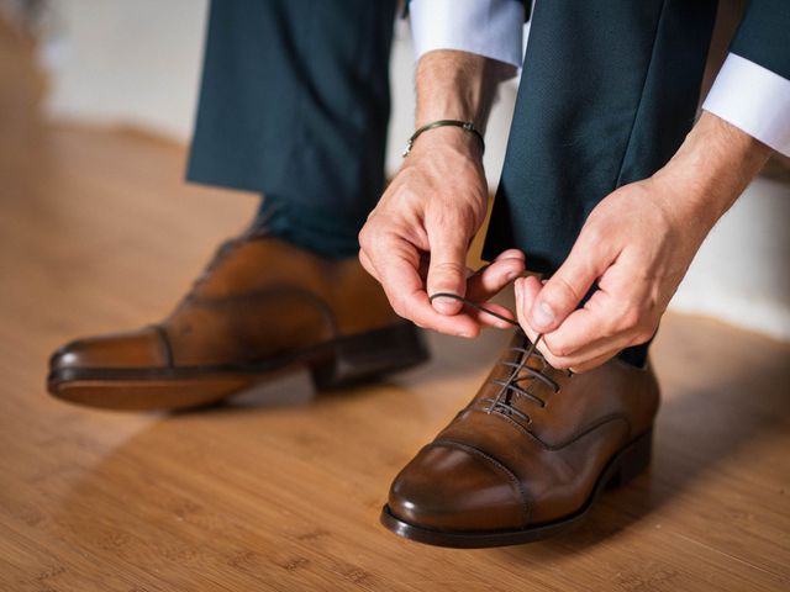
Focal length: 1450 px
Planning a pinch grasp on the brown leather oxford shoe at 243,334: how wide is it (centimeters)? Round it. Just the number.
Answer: 11
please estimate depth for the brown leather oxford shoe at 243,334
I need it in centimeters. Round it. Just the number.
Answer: 112
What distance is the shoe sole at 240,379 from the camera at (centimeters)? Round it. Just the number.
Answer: 112
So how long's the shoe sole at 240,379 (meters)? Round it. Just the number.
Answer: 0.29
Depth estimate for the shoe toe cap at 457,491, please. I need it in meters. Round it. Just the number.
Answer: 0.89
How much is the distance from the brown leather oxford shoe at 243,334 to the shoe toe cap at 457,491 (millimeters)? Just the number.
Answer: 290
